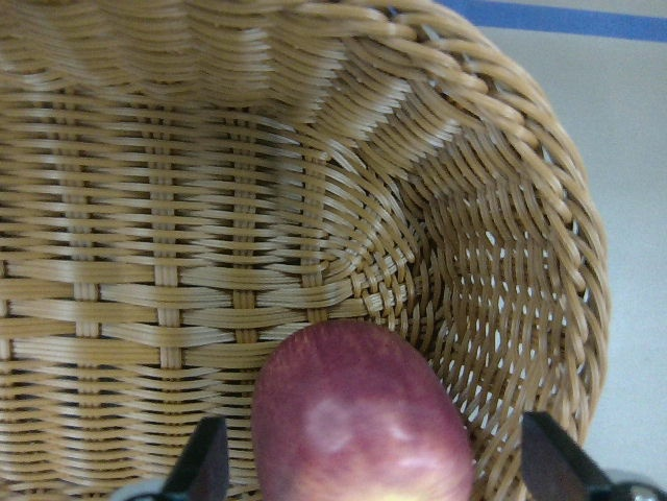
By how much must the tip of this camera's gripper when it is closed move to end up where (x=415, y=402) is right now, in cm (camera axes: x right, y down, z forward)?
(1.5, -0.6, 0.5)

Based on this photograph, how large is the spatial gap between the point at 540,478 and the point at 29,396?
0.20 meters

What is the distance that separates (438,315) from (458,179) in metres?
0.07

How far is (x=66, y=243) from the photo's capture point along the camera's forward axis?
190 mm

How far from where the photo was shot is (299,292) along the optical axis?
0.668ft

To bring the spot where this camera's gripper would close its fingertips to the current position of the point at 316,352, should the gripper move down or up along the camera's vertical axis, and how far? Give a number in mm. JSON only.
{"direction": "up", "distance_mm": 20}

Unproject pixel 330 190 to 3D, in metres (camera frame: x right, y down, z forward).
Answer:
(-0.002, -0.025, 0.198)

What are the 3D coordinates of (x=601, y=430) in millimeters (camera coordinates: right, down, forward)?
(146, 99, 266)

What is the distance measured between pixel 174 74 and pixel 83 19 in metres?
0.03

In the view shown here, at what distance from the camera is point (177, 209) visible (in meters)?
0.19

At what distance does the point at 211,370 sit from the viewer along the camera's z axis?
207 mm

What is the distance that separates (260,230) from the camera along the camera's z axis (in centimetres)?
19.6

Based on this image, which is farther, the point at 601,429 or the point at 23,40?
the point at 601,429

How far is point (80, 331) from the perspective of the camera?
0.643 feet

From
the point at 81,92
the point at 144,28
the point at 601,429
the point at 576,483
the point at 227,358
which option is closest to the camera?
the point at 576,483

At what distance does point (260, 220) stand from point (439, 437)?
0.10 m

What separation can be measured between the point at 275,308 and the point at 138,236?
62 mm

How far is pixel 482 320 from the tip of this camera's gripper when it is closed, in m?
0.07

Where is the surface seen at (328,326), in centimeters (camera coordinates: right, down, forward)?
(-0.3, 3.0, 19.4)

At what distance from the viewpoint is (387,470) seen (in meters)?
0.15

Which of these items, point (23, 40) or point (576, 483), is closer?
point (576, 483)

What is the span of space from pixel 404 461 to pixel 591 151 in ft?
0.55

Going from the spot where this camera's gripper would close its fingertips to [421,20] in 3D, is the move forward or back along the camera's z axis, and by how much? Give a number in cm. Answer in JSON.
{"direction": "back", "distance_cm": 2.9}

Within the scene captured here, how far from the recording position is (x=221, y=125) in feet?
0.61

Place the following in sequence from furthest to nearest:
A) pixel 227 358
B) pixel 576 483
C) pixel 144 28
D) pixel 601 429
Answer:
pixel 601 429 → pixel 227 358 → pixel 144 28 → pixel 576 483

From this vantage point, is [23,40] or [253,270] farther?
[253,270]

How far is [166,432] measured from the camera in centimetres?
21.0
